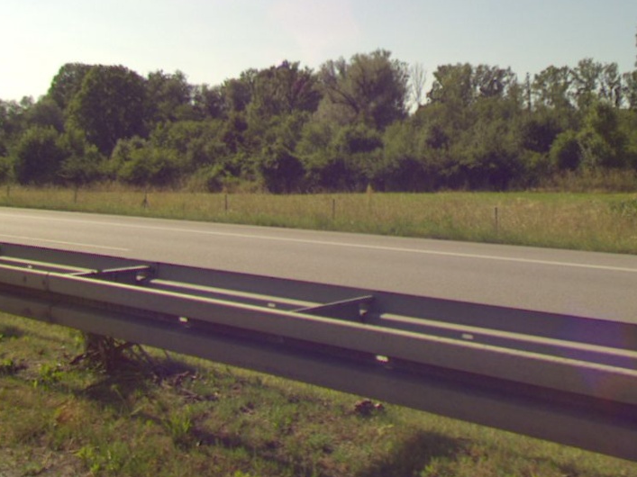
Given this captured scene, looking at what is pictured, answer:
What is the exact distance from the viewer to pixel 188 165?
249 ft

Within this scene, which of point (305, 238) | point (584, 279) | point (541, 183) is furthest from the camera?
point (541, 183)

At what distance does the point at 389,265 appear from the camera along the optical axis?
1313cm

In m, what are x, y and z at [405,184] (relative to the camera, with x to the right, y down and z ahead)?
(5.88, -3.50, 60.04)

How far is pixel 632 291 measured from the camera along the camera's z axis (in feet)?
34.5

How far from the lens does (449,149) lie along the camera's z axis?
6025 centimetres

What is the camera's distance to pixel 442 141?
6493cm

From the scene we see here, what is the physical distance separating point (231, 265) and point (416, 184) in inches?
1865

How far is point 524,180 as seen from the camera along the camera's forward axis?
2220 inches

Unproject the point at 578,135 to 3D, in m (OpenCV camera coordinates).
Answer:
(17.03, -6.53, 58.02)

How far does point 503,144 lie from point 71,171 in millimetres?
38704

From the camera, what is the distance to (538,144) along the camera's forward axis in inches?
2365

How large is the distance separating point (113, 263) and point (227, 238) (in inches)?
212

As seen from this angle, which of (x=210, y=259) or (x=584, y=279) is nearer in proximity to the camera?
(x=584, y=279)

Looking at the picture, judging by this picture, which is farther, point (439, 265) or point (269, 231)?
point (269, 231)

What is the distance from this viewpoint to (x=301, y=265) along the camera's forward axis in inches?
516

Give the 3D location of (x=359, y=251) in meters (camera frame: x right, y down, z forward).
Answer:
(0.72, 0.20, 15.58)

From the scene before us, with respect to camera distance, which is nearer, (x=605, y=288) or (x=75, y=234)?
(x=605, y=288)

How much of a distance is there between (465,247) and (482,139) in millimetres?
43843

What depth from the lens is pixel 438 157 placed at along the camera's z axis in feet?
196

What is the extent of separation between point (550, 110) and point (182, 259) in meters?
50.7

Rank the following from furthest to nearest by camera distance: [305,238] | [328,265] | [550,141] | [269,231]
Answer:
1. [550,141]
2. [269,231]
3. [305,238]
4. [328,265]

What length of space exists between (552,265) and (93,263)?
6.74 m
